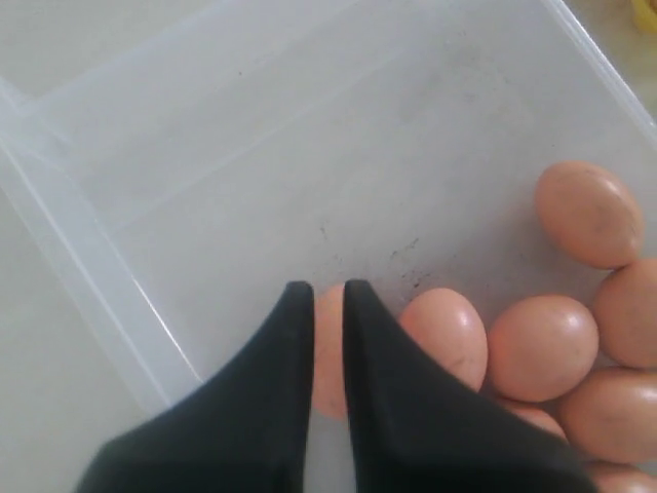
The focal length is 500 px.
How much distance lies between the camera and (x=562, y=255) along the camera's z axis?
0.263 metres

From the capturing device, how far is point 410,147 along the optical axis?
0.278m

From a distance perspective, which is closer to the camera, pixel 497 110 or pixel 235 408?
pixel 235 408

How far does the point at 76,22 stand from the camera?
285mm

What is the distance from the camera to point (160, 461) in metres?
0.053

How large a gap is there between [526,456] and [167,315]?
0.227 meters

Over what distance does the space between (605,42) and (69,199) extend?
0.312 metres

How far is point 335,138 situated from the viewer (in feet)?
0.916

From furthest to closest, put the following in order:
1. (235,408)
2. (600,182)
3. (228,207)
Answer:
(228,207) > (600,182) > (235,408)

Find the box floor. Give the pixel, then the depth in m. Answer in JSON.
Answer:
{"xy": [308, 155], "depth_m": 0.277}

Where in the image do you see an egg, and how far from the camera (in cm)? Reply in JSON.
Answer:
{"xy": [442, 329], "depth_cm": 22.0}

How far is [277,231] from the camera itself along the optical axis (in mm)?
268

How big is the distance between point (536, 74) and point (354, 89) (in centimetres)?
10.4

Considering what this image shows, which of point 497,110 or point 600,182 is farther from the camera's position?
point 497,110

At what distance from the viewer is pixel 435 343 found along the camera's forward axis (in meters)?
0.220

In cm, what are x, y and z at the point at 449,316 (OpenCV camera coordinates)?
(5.3, 4.1, 22.1)

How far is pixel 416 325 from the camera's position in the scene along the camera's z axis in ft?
0.737

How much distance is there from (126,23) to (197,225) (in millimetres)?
123

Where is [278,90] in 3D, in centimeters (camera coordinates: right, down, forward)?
(-2.7, -7.4, 28.4)
